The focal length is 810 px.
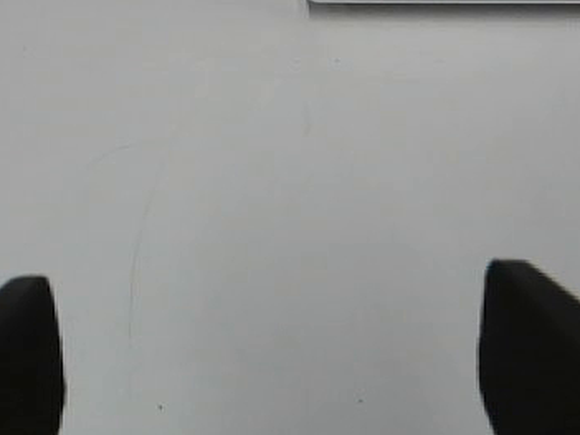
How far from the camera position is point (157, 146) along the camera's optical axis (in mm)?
454

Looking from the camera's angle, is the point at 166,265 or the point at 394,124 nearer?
the point at 166,265

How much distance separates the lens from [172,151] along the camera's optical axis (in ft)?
1.48

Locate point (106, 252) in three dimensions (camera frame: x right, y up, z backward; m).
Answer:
(-0.092, -0.017, -0.412)

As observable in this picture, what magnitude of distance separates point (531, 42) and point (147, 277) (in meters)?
0.28

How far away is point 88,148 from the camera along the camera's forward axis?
45.1 cm

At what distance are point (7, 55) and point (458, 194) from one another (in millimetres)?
283

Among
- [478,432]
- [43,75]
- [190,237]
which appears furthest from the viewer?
[43,75]

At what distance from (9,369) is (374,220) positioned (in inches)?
13.26

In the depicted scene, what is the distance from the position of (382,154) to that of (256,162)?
7.0 cm

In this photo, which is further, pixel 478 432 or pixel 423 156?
pixel 423 156

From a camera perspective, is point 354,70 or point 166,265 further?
point 354,70

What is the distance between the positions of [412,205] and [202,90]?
0.471 feet

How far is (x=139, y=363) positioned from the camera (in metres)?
0.38

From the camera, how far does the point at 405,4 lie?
0.53 metres

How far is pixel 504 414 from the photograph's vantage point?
0.383 ft

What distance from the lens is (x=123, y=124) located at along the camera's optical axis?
1.515ft

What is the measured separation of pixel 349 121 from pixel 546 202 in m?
0.12

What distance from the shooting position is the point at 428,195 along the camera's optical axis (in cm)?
43.8

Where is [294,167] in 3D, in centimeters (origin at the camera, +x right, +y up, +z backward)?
(0.3, 2.7, -44.7)

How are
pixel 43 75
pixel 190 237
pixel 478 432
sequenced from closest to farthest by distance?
pixel 478 432 < pixel 190 237 < pixel 43 75

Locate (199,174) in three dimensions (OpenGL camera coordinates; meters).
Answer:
(-0.050, 0.023, -0.443)

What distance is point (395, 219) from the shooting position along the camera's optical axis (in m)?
0.43
